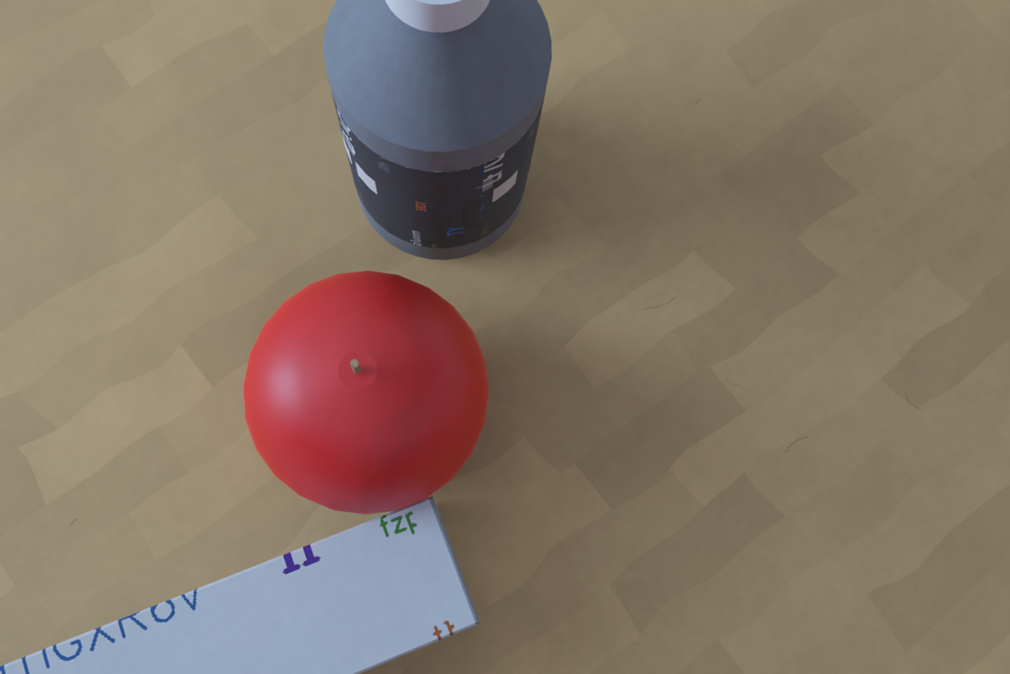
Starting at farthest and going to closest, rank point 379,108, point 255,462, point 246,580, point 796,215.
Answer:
point 796,215 > point 255,462 > point 246,580 > point 379,108

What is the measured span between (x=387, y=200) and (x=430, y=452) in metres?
0.092

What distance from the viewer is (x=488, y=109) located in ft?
0.887

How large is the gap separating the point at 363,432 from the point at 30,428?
0.151 m

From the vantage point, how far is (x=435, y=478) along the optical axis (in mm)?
303

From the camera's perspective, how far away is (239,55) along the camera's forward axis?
1.281ft

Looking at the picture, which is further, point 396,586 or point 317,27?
point 317,27

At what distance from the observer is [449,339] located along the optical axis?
301mm

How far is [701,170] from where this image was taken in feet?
1.283

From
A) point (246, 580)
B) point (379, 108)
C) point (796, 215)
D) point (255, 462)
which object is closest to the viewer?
point (379, 108)

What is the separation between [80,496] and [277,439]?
105mm

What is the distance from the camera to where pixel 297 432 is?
28.7 centimetres

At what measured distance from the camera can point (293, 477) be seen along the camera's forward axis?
0.298m

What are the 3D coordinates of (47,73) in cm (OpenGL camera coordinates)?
(-18.8, 10.8, -38.4)

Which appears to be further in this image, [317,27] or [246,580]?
[317,27]

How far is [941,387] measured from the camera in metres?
0.375

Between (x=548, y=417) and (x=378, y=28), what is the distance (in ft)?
0.542

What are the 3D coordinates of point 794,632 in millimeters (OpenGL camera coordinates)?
(109, -111, -350)

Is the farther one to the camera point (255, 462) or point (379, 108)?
point (255, 462)

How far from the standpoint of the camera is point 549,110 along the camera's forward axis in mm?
393

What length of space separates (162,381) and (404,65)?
170 mm

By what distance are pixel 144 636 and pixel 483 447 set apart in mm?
134

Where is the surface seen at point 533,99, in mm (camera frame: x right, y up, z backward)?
(8, 71, -279)
